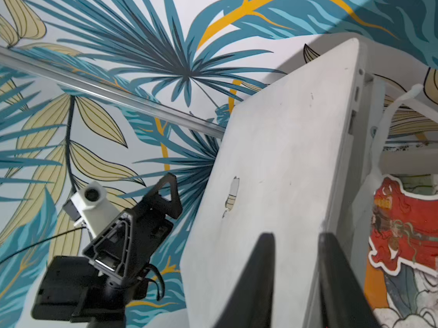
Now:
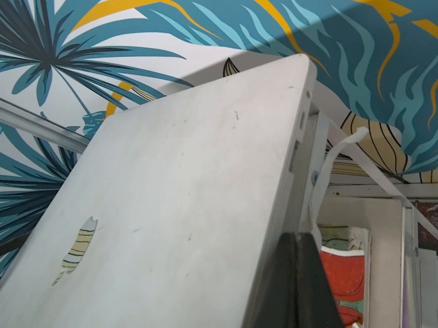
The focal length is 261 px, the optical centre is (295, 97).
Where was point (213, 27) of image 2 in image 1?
[288, 22]
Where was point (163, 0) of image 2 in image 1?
[248, 12]
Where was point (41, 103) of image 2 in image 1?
[188, 105]
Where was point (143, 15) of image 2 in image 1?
[237, 27]
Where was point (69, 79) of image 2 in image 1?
[201, 84]
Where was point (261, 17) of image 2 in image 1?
[323, 5]
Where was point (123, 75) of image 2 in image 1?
[234, 74]
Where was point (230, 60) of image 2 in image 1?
[307, 46]
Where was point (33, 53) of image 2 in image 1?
[178, 71]
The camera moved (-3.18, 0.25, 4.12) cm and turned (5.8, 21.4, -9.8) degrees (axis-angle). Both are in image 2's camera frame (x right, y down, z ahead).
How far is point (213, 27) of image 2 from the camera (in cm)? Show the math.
In image 1: (288, 22)
Lens distortion: small, but non-square pixels can throw off triangulation
Depth ≈ 27.2 cm
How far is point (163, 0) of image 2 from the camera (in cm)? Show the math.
In image 1: (248, 12)
Lens distortion: small, but non-square pixels can throw off triangulation
Depth ≈ 25.9 cm
